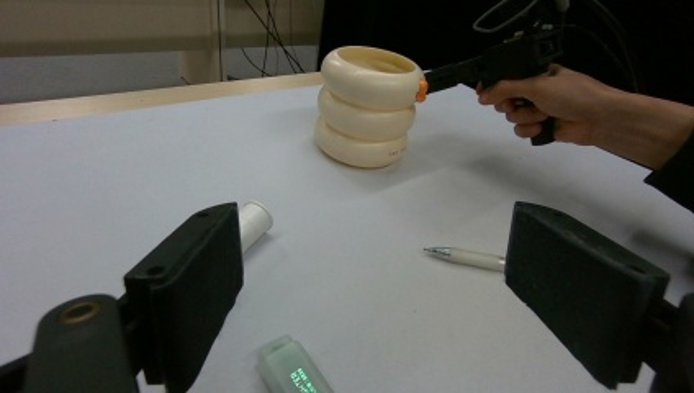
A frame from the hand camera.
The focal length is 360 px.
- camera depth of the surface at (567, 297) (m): 0.077
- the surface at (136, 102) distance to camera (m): 0.449
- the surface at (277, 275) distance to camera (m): 0.245
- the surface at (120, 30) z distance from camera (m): 1.394
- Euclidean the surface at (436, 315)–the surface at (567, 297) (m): 0.174
